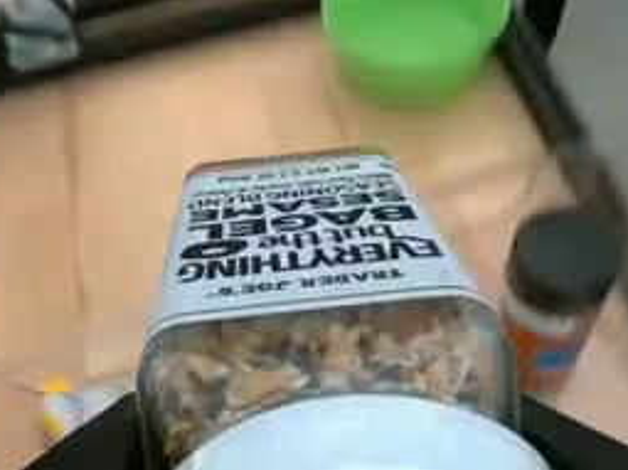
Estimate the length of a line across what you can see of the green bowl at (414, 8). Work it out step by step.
Actual size ≈ 11.7 cm
Edge pixels: (324, 24), (511, 14)
Apparent size = √((511 − 324)² + (24 − 14)²) = 187 px
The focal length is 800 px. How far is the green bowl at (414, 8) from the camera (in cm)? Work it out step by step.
Depth = focal length × actual size / apparent size = 800 × 11.7 / 187 = 50.1 cm
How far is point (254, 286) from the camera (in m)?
0.094
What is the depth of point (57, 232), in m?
0.515
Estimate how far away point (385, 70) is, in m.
0.499
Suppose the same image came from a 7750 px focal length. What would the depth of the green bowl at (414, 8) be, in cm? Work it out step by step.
Depth = focal length × actual size / apparent size = 7750 × 11.7 / 187 = 484.9 cm
